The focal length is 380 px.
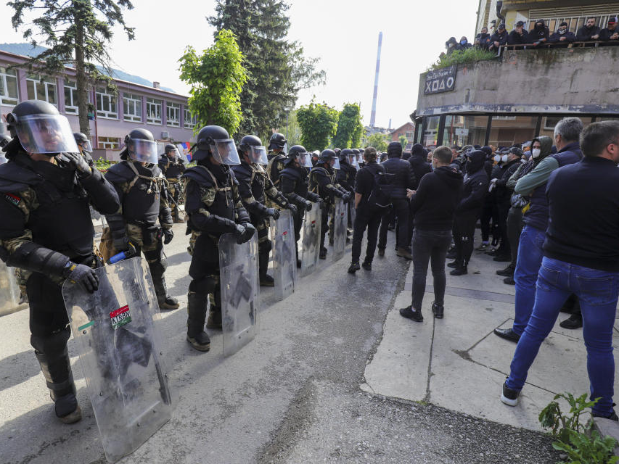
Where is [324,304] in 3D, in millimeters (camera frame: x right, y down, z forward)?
(194, 923, 4846)

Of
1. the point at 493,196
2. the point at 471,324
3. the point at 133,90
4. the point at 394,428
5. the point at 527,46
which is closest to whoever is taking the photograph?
the point at 394,428

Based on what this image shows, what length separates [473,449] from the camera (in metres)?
2.43

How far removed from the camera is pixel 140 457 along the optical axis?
231 cm

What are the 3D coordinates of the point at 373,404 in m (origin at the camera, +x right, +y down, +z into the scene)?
(0.48, 1.31, 2.87)

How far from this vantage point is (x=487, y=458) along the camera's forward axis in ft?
7.75

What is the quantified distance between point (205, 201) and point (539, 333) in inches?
115

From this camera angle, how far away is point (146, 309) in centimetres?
254

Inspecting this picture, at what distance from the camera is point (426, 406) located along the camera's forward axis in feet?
9.36

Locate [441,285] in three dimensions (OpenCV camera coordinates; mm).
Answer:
(1536, 620, 4420)

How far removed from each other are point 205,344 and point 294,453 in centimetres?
153

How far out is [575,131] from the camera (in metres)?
3.57

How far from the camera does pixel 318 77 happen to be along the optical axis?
130 ft

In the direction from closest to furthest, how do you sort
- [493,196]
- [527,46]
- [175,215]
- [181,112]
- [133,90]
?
[493,196], [175,215], [527,46], [133,90], [181,112]

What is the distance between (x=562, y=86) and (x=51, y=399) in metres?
15.9

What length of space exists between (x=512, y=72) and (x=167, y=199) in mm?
13530

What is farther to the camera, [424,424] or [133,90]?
[133,90]

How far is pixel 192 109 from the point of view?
1181 centimetres

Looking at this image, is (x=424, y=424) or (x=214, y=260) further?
(x=214, y=260)

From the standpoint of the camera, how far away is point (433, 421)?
2690 millimetres

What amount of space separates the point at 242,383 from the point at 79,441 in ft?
3.81

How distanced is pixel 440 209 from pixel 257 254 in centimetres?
203

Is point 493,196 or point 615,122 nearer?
point 615,122
